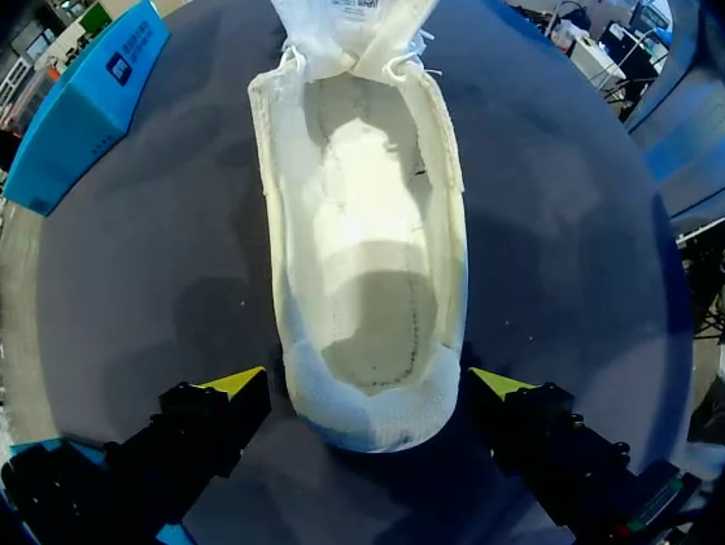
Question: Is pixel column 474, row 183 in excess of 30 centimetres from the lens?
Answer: Nope.

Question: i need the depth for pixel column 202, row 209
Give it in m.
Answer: 0.200 metres.

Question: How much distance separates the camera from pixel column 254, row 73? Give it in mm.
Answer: 231 millimetres.

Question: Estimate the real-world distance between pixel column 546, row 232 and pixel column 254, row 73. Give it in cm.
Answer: 33.2 centimetres.

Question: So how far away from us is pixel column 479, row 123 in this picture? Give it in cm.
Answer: 19.8 centimetres.

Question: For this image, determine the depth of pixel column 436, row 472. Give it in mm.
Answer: 150 millimetres.

